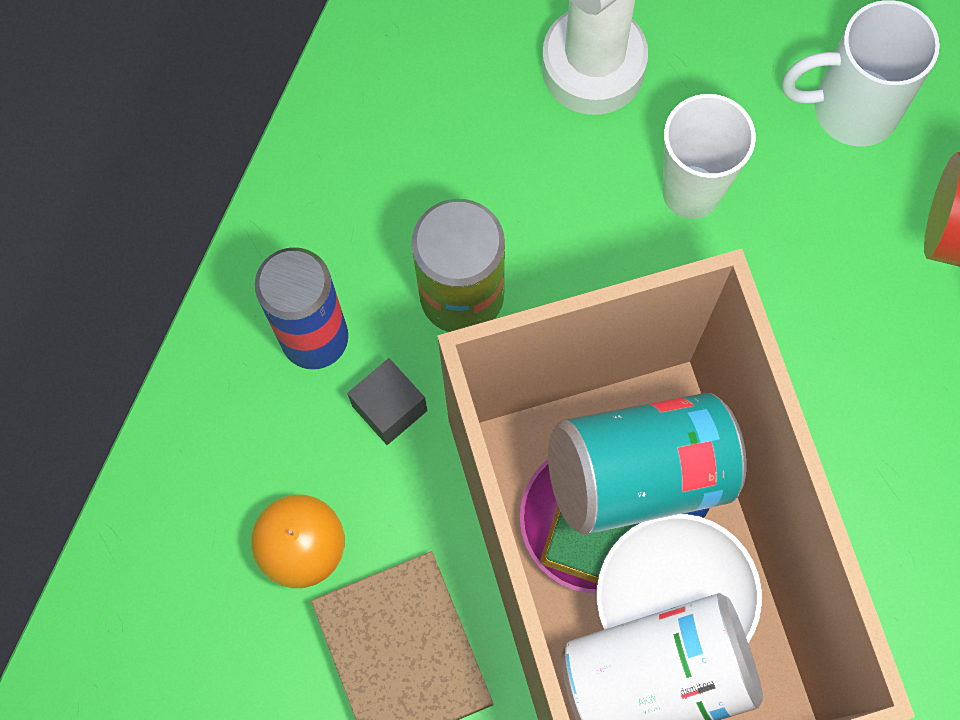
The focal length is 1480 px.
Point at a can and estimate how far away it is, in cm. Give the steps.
Pixel: (646, 462)
Edge pixels: (551, 481), (743, 443)
Apparent span = sqrt((743 - 551)^2 + (481 - 443)^2) = 196 px
Physical span: about 12.6 cm
Distance = focal length * physical span / apparent span = 1480 * 12.6 / 196 = 95.1 cm
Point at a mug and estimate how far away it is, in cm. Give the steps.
Pixel: (881, 53)
Edge pixels: (820, 124), (919, 11)
Apparent span = sqrt((919 - 820)^2 + (124 - 11)^2) = 150 px
Physical span: about 11.9 cm
Distance = focal length * physical span / apparent span = 1480 * 11.9 / 150 = 117.4 cm
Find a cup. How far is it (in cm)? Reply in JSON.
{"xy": [704, 148], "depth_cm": 115.3}
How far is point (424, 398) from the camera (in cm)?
109.4
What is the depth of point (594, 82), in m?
1.169
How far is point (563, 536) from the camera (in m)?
1.022
